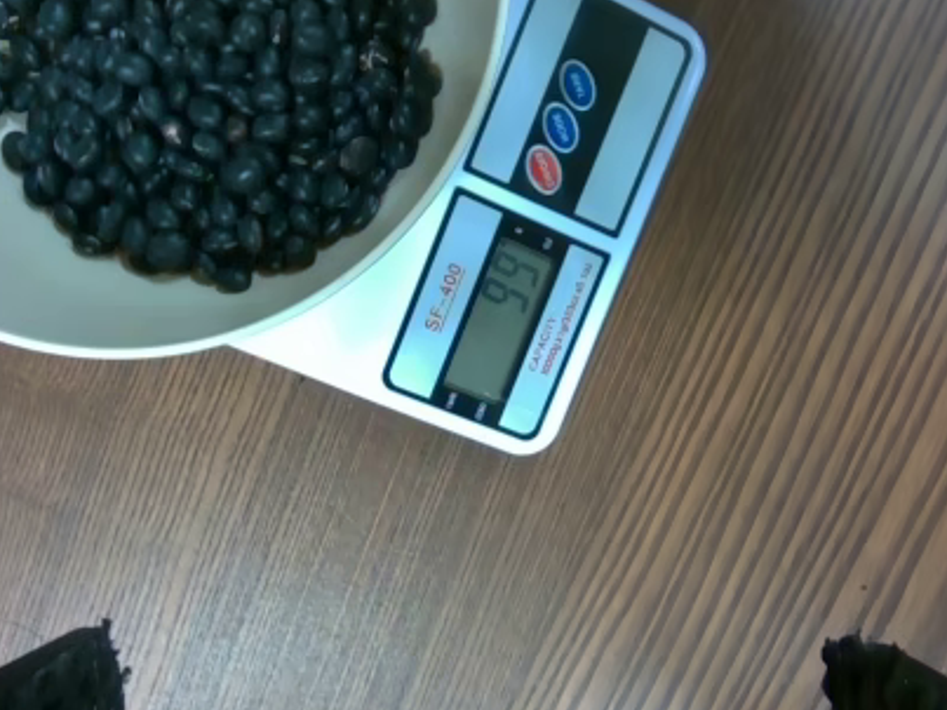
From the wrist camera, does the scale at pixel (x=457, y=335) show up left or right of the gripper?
I'm going with left.
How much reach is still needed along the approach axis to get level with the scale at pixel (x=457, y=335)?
165 mm ahead.
